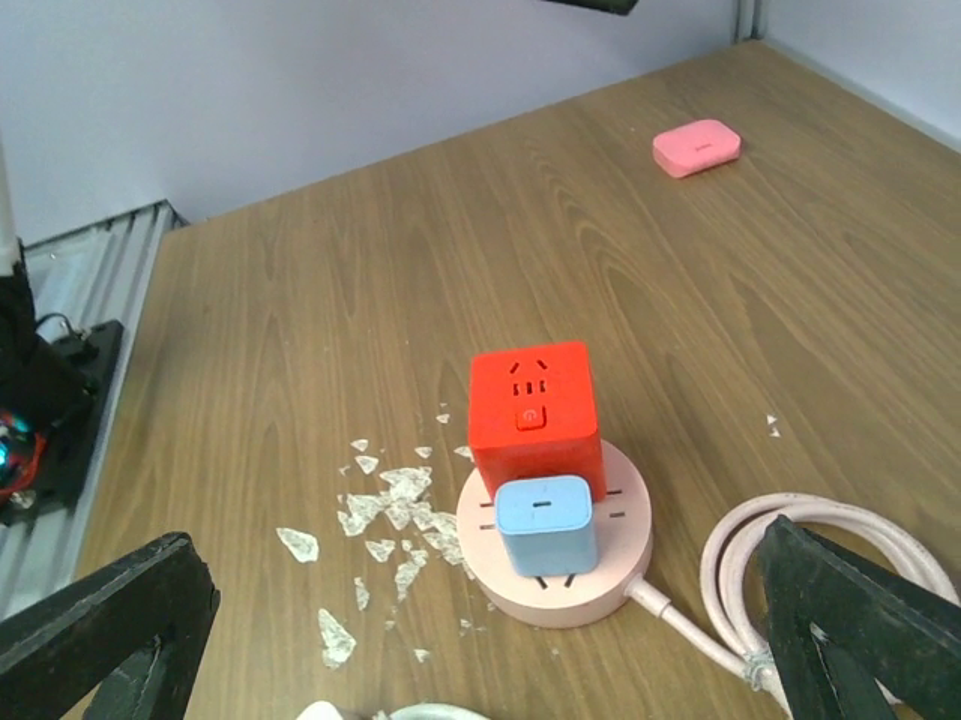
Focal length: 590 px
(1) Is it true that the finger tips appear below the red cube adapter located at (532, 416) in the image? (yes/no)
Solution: Yes
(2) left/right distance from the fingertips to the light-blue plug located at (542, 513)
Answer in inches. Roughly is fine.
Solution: right: 1
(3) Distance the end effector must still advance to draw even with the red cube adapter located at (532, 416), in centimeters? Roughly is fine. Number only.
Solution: 16
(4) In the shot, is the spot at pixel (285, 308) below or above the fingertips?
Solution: Above
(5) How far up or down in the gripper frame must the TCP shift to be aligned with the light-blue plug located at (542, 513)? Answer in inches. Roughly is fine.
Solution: down: 4
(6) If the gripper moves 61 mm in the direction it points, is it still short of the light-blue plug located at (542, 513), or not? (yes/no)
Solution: Yes
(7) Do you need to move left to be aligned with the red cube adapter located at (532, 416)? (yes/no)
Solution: No
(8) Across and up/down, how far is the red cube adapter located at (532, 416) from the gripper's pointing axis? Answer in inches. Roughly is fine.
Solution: right: 1; down: 3
